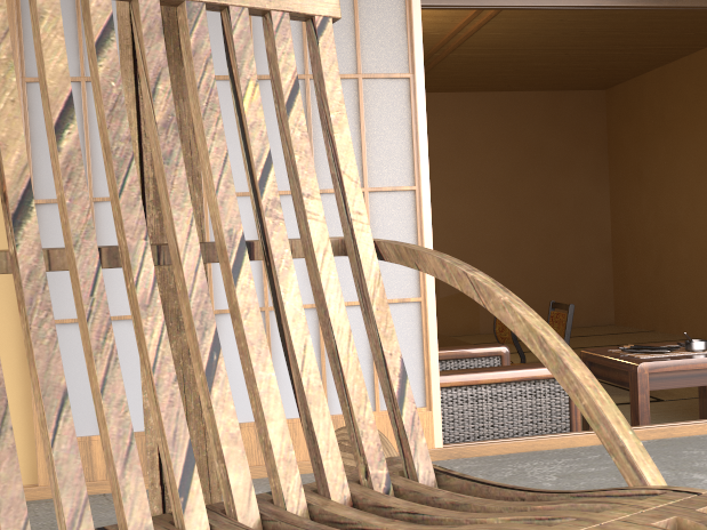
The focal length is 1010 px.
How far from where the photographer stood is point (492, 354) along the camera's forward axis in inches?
154

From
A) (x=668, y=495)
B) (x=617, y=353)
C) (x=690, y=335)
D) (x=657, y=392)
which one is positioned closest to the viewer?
(x=668, y=495)

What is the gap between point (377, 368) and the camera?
126 cm

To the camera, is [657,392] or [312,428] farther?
[657,392]

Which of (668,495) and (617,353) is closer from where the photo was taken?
(668,495)

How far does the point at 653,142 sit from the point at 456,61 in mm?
2243

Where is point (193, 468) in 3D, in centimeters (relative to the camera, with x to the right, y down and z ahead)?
(-17, 21, 107)

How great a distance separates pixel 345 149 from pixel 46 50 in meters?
0.38

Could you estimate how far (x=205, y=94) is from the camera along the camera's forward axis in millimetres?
1231

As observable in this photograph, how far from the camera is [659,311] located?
377 inches

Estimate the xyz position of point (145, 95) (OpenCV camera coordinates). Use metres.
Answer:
(-0.24, -0.20, 1.21)

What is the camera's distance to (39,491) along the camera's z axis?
2.46 metres

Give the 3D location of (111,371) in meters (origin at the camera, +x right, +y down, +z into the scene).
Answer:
(-0.25, 0.11, 1.07)

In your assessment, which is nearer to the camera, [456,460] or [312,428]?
[312,428]

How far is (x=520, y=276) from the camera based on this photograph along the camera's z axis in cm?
1051

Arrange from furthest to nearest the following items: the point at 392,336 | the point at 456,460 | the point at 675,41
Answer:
the point at 675,41, the point at 456,460, the point at 392,336

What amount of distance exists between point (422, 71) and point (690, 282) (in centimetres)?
696

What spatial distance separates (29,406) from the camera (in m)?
2.49

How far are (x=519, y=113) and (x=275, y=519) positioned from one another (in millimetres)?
9782

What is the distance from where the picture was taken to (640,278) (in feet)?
32.7

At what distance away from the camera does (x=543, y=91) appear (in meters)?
10.5

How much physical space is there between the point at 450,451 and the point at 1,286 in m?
1.17

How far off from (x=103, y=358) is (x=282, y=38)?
483mm
